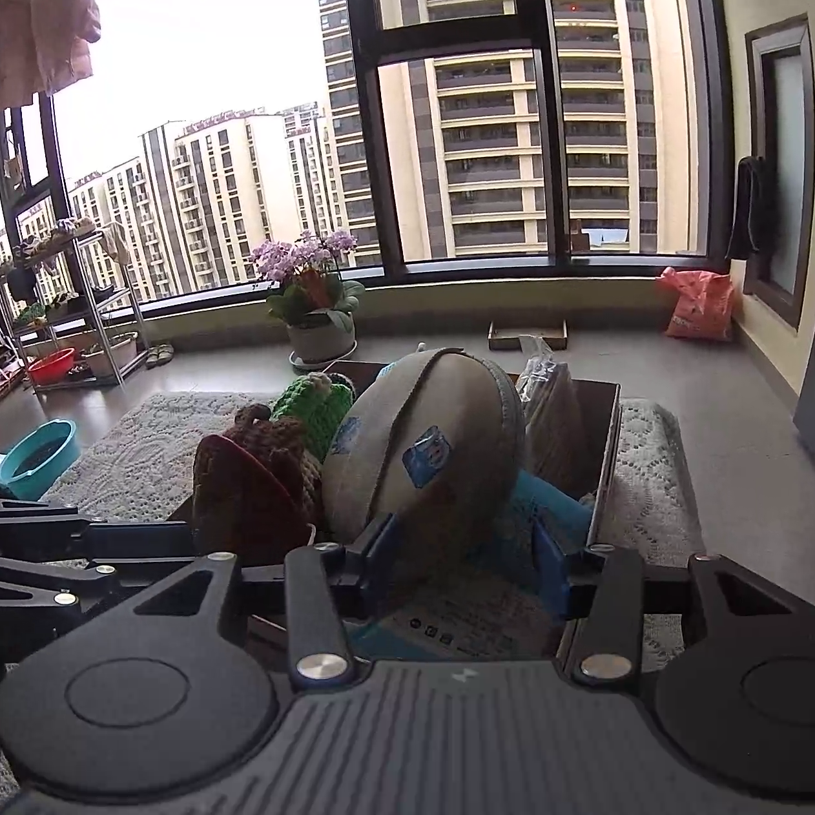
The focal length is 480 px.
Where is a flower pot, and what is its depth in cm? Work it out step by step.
Position in the image: (316, 341)
Endpoints: (290, 342), (354, 333)
Span in the image = √((354 − 290)² + (342 − 333)²) = 65 px
Actual span ≈ 24.9 cm
Depth = focal length × actual span ÷ span in the image = 480 × 24.9 ÷ 65 = 183.9 cm
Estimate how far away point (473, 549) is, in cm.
17.5
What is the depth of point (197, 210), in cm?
192.3
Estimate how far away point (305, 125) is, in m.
1.673
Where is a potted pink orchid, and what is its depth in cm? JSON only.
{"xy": [313, 297], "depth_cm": 167.6}
